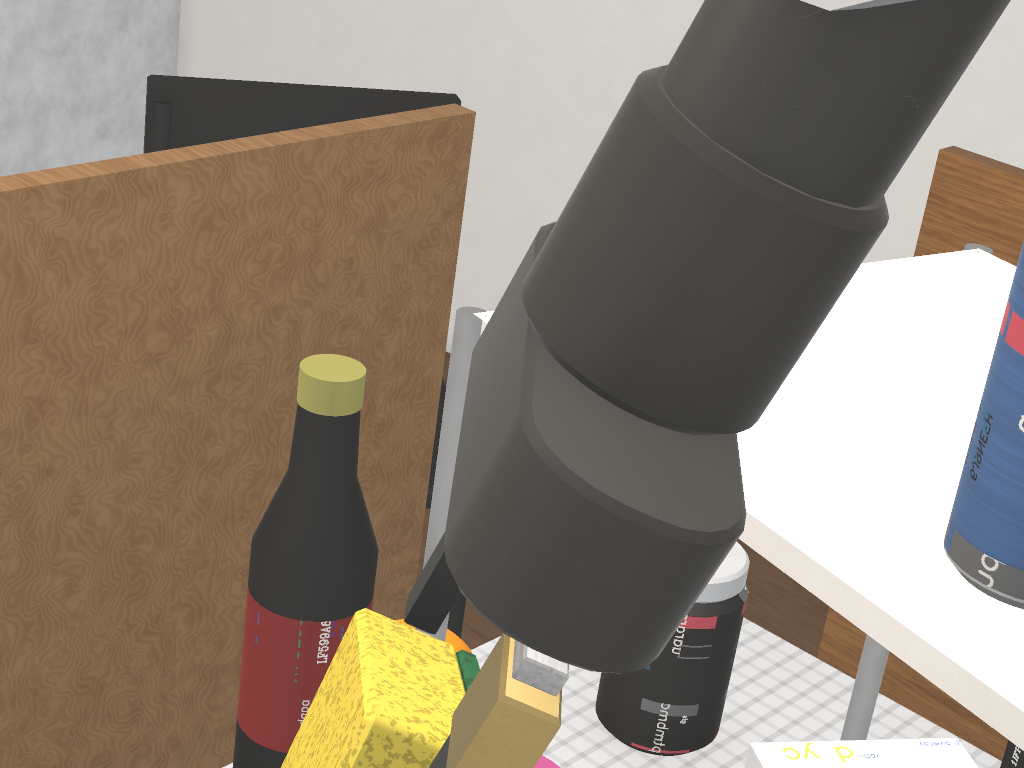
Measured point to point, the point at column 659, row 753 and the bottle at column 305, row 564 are 25.2 cm apart.
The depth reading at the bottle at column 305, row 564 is 81.8 cm.
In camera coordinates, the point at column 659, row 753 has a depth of 96.0 cm.
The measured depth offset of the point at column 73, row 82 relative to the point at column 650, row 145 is 332.1 cm.
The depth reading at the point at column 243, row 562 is 118.1 cm.
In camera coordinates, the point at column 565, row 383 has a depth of 36.3 cm.
